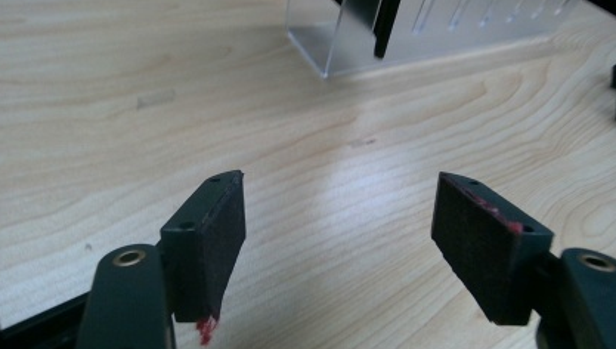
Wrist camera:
Q1. Depth estimate for the spot at [158, 154], please.
(A) 19.1 centimetres
(B) 34.4 centimetres
A1. A

Q2. Depth estimate for the spot at [39, 300], please.
(A) 4.8 centimetres
(B) 13.7 centimetres
(C) 2.9 centimetres
(D) 8.1 centimetres
A2. B

Q3. Depth estimate for the spot at [460, 213], please.
(A) 17.5 centimetres
(B) 9.0 centimetres
(C) 34.3 centimetres
A3. B

Q4. Depth estimate for the spot at [53, 240], please.
(A) 24.9 centimetres
(B) 41.0 centimetres
(C) 15.1 centimetres
(D) 9.1 centimetres
A4. C

Q5. Depth estimate for the spot at [120, 147], please.
(A) 18.7 centimetres
(B) 76.1 centimetres
(C) 37.7 centimetres
(D) 9.3 centimetres
A5. A

Q6. Depth estimate for the spot at [111, 218], please.
(A) 9.6 centimetres
(B) 16.5 centimetres
(C) 5.5 centimetres
(D) 3.2 centimetres
A6. B

